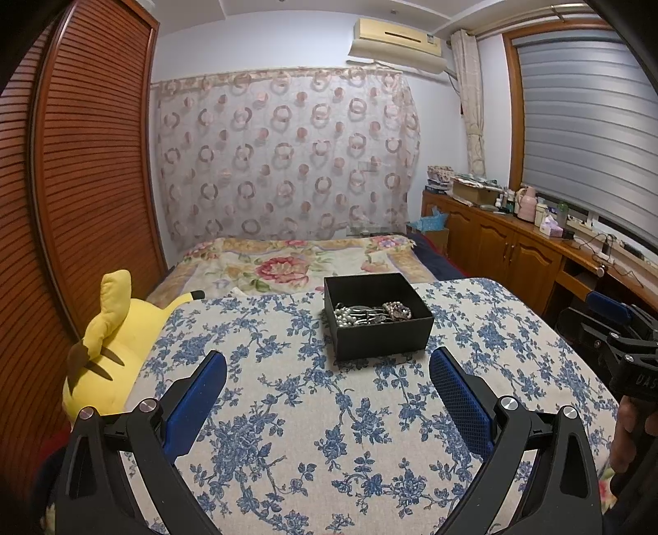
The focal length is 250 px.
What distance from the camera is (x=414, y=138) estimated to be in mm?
1944

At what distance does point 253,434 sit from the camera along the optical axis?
215mm

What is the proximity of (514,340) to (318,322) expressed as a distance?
32.6 centimetres

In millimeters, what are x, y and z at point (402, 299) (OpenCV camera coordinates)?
(119, 31, 397)

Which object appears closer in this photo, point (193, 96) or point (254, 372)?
point (254, 372)

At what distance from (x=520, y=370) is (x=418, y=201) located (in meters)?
2.26

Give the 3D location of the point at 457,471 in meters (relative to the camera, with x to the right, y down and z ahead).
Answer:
(0.123, 0.183, 0.167)

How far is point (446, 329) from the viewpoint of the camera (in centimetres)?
36.3

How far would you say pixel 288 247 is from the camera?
143.0 centimetres

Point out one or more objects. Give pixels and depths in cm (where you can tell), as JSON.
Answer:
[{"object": "slatted wooden wardrobe", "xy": [82, 165]}, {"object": "floral quilt", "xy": [287, 264], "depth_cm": 125.0}, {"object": "black open box", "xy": [382, 336], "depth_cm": 30.0}, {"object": "table", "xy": [287, 412], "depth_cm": 24.2}, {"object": "yellow plush toy", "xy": [110, 342]}, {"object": "wooden cabinet", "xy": [517, 248], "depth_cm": 121.4}]

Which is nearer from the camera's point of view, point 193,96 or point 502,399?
point 502,399

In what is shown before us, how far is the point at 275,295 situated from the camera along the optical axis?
0.45 meters

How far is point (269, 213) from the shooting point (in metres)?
2.06

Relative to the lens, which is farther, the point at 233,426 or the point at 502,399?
the point at 233,426

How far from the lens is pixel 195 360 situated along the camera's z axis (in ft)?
0.99

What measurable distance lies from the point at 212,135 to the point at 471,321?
2149 mm

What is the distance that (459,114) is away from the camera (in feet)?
6.17

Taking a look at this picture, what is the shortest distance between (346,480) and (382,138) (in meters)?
2.28
